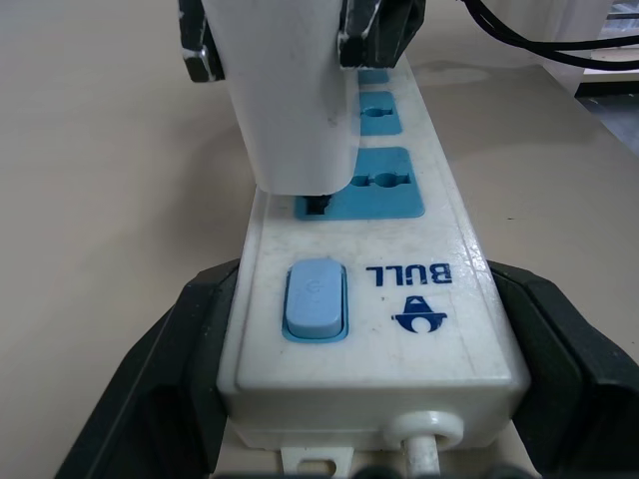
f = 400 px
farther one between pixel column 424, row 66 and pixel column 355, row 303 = pixel column 424, row 66
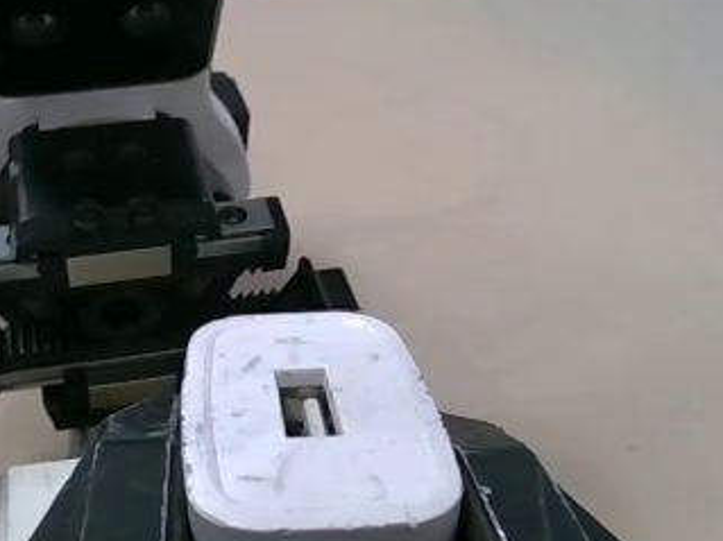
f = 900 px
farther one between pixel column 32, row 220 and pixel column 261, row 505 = pixel column 32, row 220
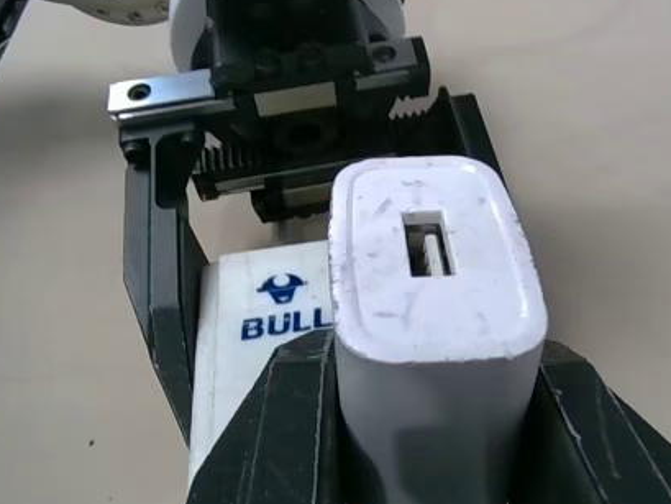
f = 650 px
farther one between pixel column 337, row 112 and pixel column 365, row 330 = pixel column 337, row 112
